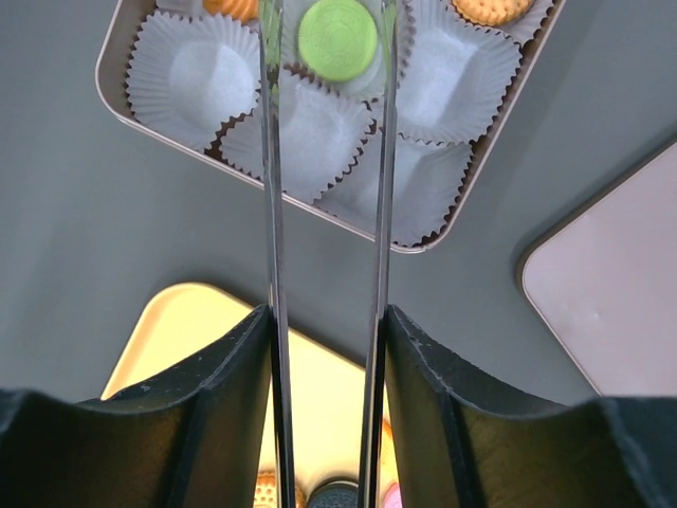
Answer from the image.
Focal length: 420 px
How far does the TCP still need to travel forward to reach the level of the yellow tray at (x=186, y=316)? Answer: 5.9 centimeters more.
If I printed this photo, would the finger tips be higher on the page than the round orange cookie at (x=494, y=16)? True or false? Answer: False.
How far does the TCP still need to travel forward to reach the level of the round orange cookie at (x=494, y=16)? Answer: 15.6 centimeters more.
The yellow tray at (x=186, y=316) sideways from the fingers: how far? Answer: Something like 9.2 centimeters left.
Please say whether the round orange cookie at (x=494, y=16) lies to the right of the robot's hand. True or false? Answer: true
